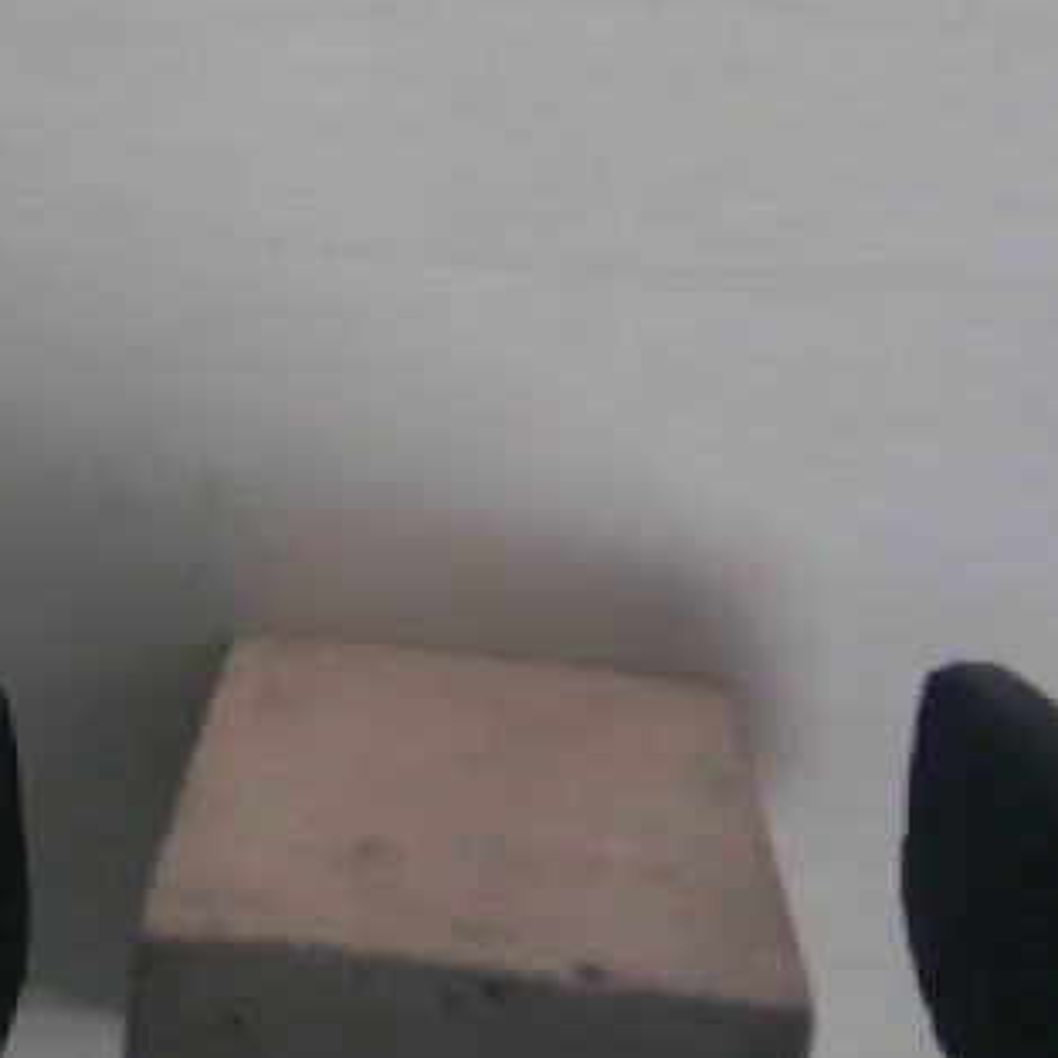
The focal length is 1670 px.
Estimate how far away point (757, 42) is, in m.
0.121
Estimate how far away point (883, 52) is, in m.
0.122
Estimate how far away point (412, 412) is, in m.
0.129
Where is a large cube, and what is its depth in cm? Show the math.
Location: (469, 957)
Opposite edges: (148, 922), (801, 966)
Span in pixels = sqrt((801 - 148)^2 + (966 - 922)^2) = 654 px
Real span ≈ 3.9 cm
Distance = focal length * real span / span in pixels = 1670 * 3.9 / 654 = 10.0 cm
